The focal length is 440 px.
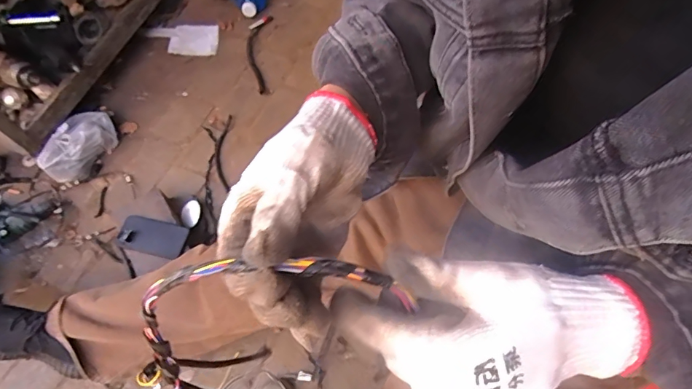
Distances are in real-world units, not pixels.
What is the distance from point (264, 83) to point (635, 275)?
109.9cm

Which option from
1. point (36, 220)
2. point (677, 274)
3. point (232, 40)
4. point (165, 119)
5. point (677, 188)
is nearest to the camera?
point (677, 188)

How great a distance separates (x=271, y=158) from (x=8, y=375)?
94.4 centimetres

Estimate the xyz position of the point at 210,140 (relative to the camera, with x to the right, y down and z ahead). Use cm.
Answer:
(-34.7, -13.8, 112.8)

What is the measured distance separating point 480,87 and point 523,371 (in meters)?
0.156

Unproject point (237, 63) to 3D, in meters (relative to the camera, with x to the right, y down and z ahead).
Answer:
(-0.315, -0.380, 1.276)

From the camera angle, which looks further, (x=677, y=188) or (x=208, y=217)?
(x=208, y=217)

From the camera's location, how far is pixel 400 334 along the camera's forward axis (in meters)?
0.231

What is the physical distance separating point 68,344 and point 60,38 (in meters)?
0.784

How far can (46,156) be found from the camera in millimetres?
995

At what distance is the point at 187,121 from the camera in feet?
3.834

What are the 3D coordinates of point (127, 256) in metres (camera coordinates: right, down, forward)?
(-0.473, 0.133, 0.951)

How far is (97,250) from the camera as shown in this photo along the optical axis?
98.5 cm

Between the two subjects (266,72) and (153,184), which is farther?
(266,72)

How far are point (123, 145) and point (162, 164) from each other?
0.397 ft

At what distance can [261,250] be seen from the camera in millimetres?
228

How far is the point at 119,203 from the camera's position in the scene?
1.039m

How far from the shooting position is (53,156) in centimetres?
100.3

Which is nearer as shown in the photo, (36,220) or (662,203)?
(662,203)

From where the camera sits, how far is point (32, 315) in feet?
2.600

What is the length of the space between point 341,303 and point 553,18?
7.49 inches

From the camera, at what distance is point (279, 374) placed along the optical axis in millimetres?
833

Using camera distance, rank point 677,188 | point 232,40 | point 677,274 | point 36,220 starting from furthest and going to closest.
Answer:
point 232,40 > point 36,220 > point 677,274 > point 677,188
